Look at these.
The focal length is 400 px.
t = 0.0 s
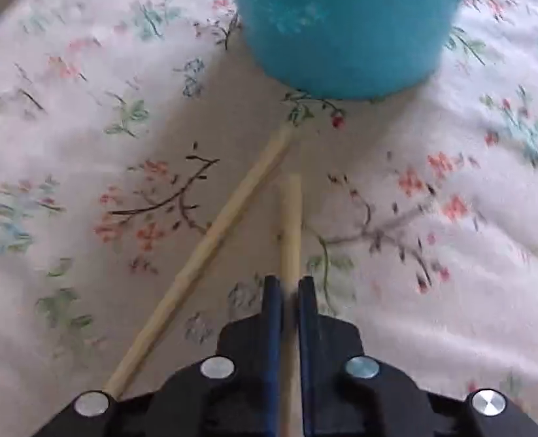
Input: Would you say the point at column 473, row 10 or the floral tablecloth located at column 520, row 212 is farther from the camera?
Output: point at column 473, row 10
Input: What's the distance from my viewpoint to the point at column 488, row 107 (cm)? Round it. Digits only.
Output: 16
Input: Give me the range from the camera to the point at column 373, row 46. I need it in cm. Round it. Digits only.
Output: 11
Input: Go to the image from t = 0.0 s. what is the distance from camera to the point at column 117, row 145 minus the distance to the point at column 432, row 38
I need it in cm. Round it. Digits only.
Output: 6
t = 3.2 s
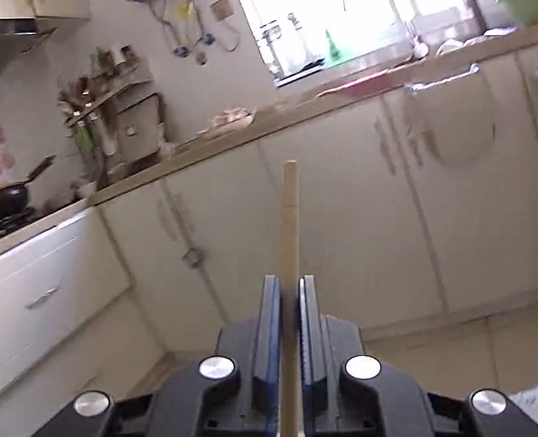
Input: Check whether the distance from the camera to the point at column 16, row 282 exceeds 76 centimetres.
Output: Yep
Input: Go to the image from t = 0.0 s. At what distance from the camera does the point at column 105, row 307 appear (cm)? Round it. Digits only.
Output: 14
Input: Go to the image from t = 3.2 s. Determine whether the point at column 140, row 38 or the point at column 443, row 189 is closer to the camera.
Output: point at column 443, row 189
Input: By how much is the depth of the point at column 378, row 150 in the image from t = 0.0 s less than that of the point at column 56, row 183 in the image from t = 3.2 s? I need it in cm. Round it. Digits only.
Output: 166
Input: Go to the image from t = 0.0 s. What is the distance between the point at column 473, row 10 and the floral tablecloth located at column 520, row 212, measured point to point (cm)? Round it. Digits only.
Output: 12
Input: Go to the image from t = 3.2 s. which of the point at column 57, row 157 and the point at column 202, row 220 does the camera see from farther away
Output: point at column 57, row 157
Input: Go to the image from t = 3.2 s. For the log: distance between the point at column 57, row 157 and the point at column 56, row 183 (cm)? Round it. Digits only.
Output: 14
